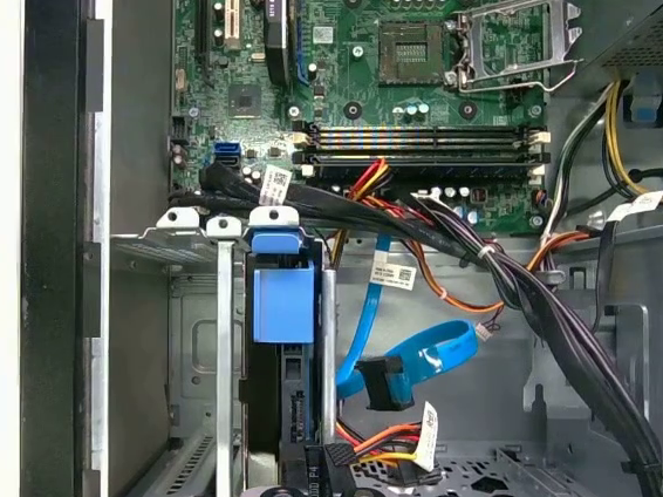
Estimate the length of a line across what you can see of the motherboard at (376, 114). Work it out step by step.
Actual size ≈ 24.4 cm
Endpoints: (174, 109), (544, 119)
Size in the image = √((544 - 174)² + (119 - 109)²) = 370 px
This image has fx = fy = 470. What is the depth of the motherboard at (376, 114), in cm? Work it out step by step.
Distance from the camera = focal length · actual size / size in the image = 470 · 24.4 / 370 = 31.0 cm
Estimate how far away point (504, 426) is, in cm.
31.6
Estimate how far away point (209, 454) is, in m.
0.27
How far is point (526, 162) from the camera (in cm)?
28.6
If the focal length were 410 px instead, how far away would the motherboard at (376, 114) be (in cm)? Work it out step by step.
Distance from the camera = focal length · actual size / size in the image = 410 · 24.4 / 370 = 27.0 cm
